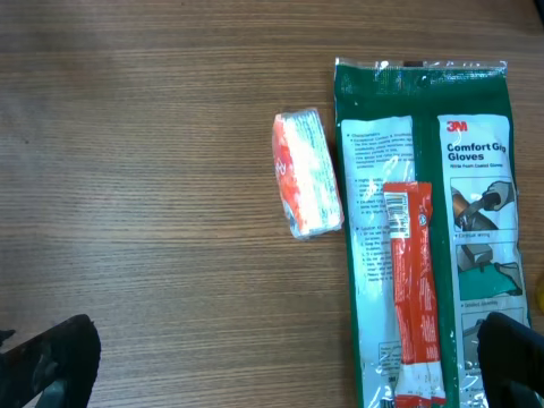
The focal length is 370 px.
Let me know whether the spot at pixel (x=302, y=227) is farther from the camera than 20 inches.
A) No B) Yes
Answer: A
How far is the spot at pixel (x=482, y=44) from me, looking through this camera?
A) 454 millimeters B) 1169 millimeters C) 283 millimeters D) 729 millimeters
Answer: C
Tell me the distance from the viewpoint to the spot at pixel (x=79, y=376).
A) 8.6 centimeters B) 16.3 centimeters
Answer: A
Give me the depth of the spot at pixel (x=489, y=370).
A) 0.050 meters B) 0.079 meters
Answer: B
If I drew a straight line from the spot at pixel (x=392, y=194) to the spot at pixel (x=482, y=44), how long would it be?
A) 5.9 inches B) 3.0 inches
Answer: A
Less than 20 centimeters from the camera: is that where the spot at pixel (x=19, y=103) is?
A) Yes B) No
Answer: B
